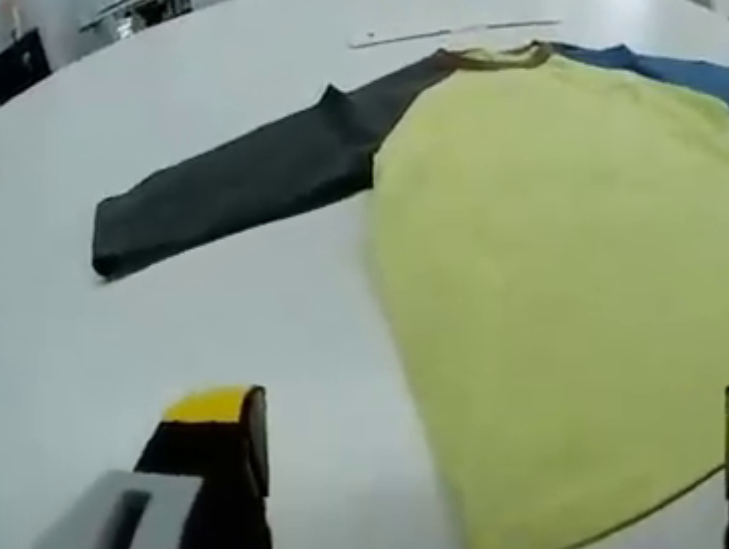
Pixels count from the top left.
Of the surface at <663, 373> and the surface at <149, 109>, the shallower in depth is the surface at <663, 373>.
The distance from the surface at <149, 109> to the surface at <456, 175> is 42.4 centimetres.
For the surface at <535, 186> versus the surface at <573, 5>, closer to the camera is the surface at <535, 186>.
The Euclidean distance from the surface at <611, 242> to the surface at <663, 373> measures 8.6 centimetres.
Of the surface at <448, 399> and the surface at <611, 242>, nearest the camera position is the surface at <448, 399>.
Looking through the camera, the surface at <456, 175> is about 27.2 centimetres away.
